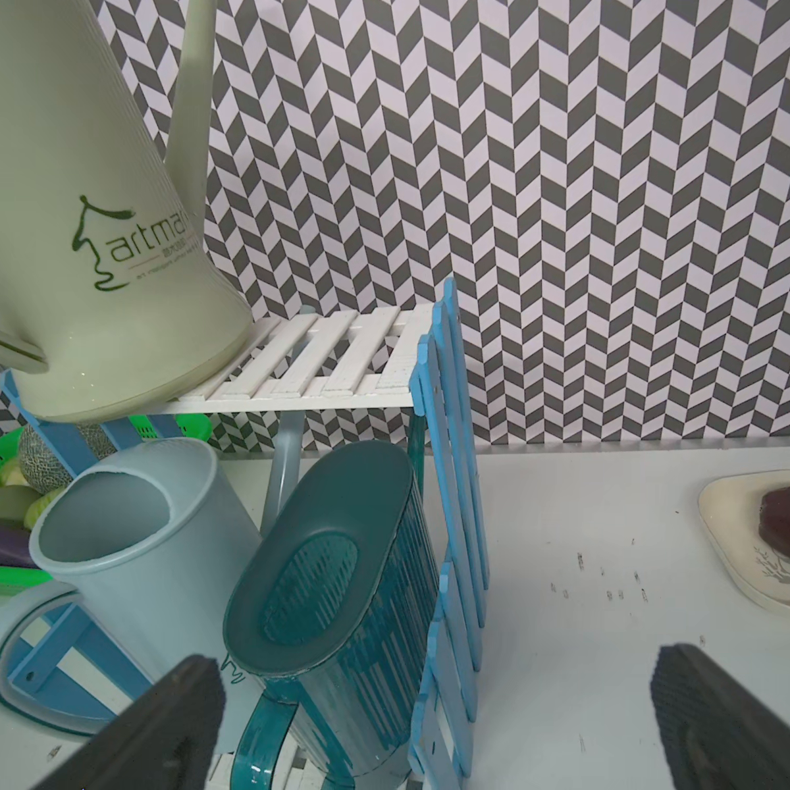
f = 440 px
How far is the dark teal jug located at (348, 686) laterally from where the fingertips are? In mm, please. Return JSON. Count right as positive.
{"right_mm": -24}

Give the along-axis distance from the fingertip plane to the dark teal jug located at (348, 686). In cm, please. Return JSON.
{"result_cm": 8}

